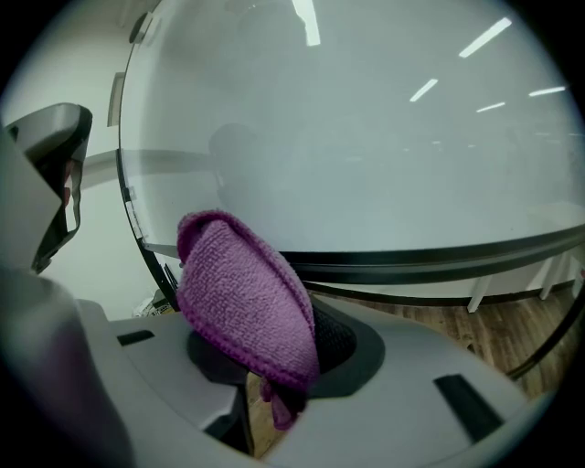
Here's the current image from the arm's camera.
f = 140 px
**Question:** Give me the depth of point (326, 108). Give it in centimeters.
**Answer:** Around 20.9cm

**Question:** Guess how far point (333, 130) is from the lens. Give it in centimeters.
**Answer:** Around 22.1cm

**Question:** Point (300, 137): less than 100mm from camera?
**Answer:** No

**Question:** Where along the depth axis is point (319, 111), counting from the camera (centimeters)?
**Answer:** Around 21.6cm

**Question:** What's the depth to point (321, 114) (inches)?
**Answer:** Around 8.6in

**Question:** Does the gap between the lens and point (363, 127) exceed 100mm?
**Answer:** Yes

